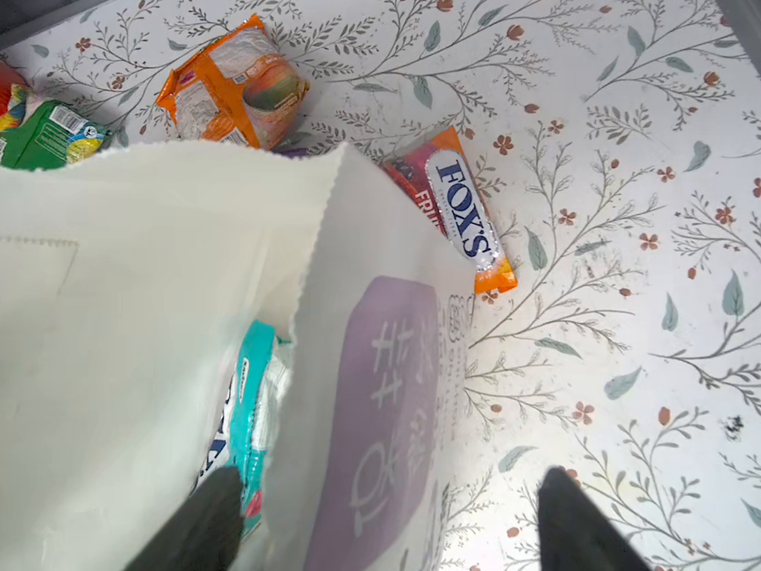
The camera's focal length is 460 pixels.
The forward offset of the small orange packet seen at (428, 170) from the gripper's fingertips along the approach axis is 290 mm.
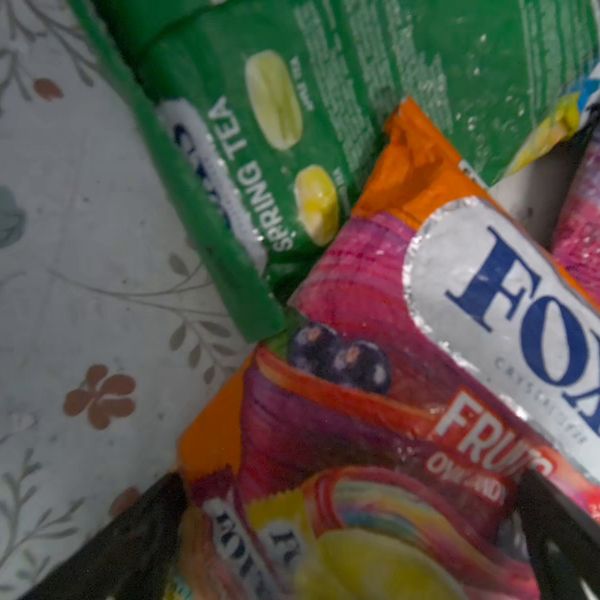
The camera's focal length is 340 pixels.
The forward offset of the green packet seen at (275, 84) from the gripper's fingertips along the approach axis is 25 mm.
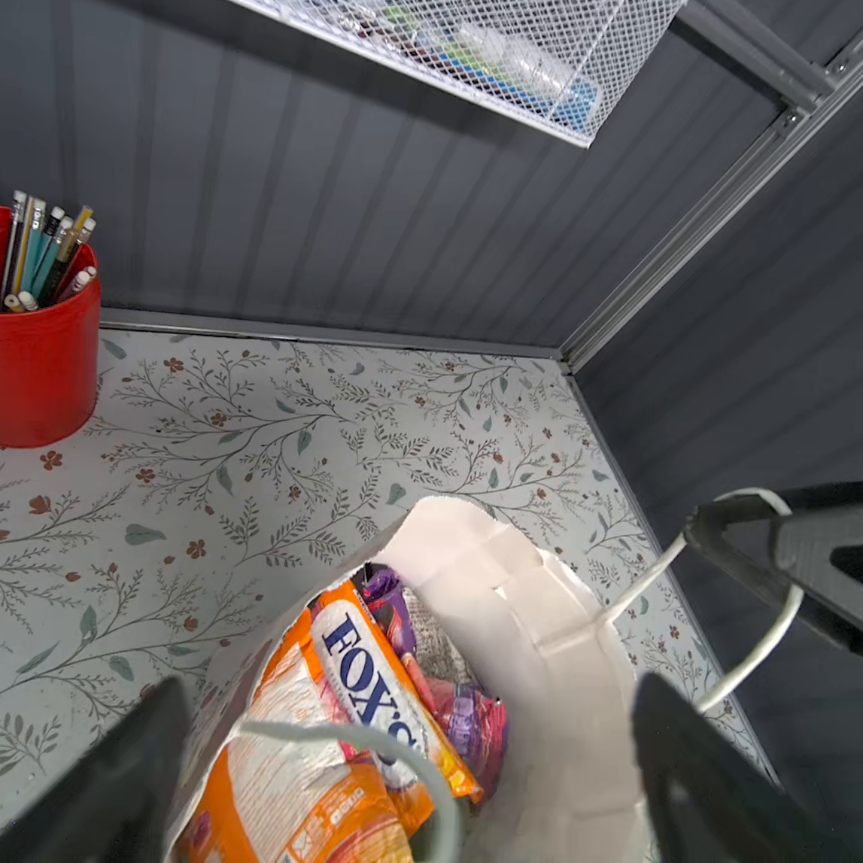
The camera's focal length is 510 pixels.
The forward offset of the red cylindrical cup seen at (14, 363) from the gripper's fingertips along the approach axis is 279 mm.
